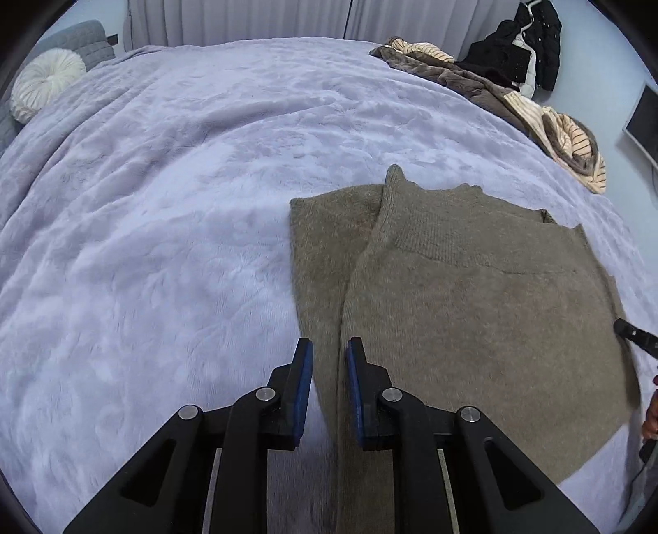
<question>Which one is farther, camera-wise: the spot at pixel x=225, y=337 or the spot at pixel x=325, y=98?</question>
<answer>The spot at pixel x=325, y=98.</answer>
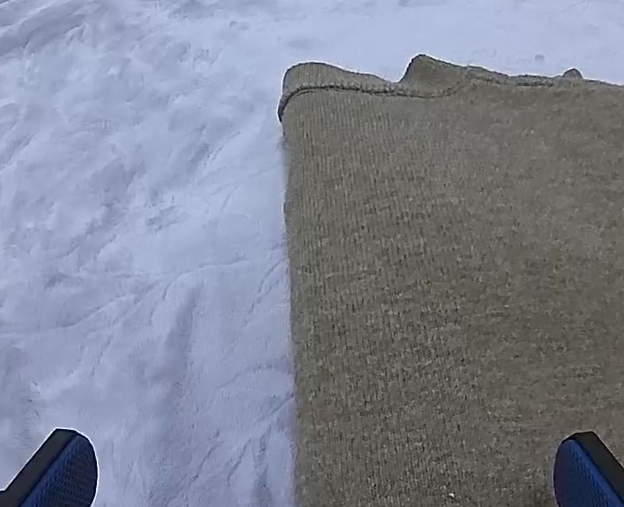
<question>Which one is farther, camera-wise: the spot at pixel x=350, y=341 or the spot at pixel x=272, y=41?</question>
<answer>The spot at pixel x=272, y=41.</answer>
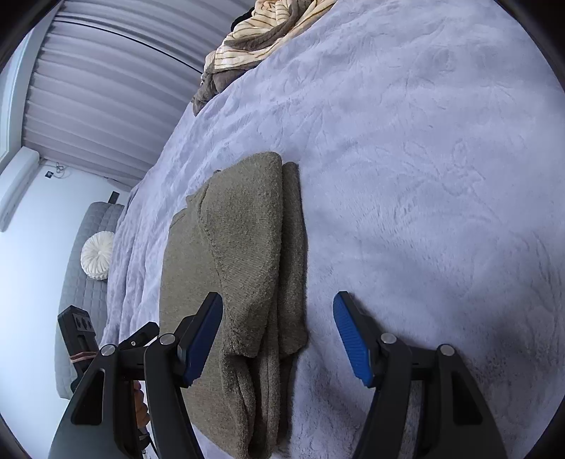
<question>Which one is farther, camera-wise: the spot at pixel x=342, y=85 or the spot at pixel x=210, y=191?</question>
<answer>The spot at pixel x=210, y=191.</answer>
